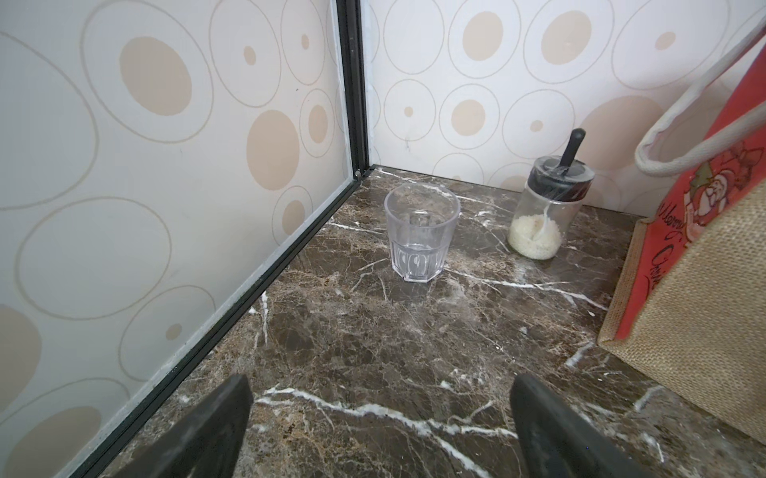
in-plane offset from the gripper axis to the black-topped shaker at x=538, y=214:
190 millimeters right; 33 millimeters down
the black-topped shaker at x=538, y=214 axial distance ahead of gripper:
235 millimeters
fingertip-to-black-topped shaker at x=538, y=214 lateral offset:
190 millimeters right
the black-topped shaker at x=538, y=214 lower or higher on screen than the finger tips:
higher
